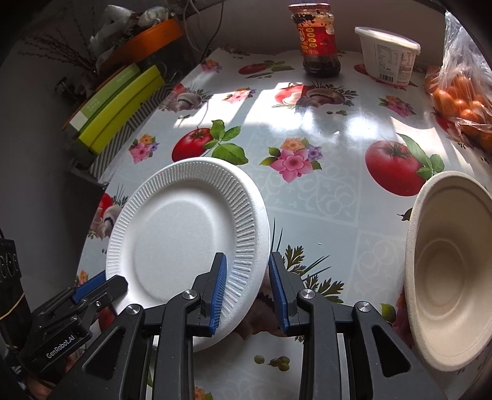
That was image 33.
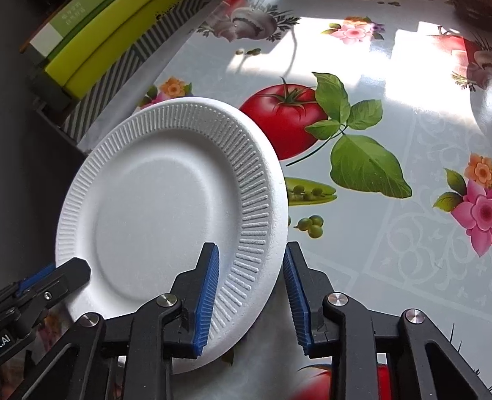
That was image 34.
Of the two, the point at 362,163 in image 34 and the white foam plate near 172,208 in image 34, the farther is the white foam plate near 172,208 in image 34.
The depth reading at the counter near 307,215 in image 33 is 144 mm.
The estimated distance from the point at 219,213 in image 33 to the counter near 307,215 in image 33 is 71 mm.
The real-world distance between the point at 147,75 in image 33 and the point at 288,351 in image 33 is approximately 586 mm.
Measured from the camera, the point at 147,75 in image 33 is 353 mm away.
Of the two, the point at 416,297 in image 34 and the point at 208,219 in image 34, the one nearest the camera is the point at 416,297 in image 34.
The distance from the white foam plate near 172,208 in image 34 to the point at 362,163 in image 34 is 116 mm.
